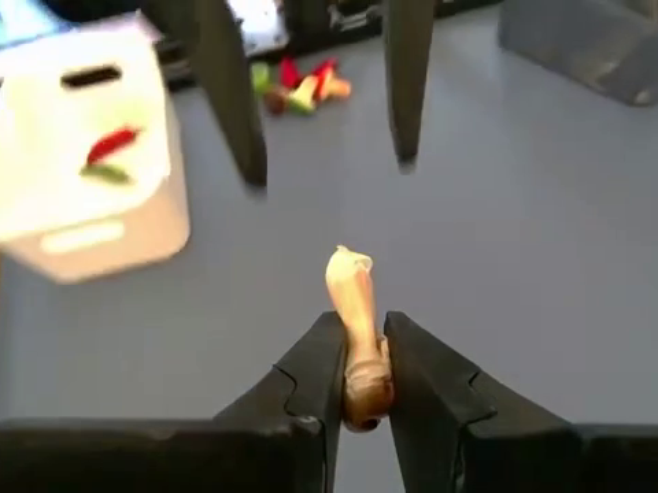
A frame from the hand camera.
[request] distance from camera to the green stem @ (106, 174)? Tell me briefly.
[reply] 41.5 centimetres, roughly.
[request] Depth to the white tub @ (82, 151), please. Tell me briefly.
[reply] Roughly 44.8 centimetres from the viewpoint.
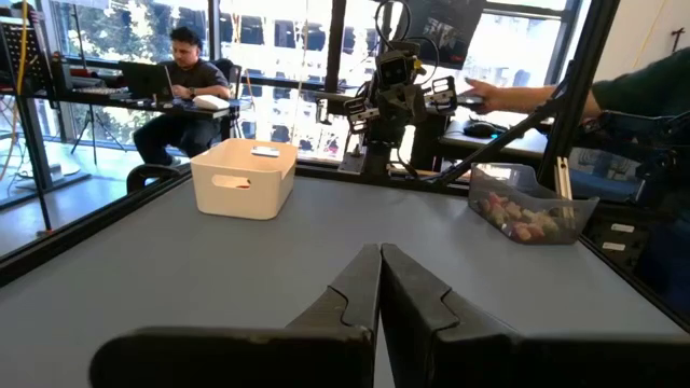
[request] distance from camera to the table @ (356, 233)? Tell me briefly.
[reply] 53.3 centimetres, roughly.
[request] Depth to the spot at (39, 179), please. Tell me briefly.
[reply] Roughly 221.3 centimetres from the viewpoint.
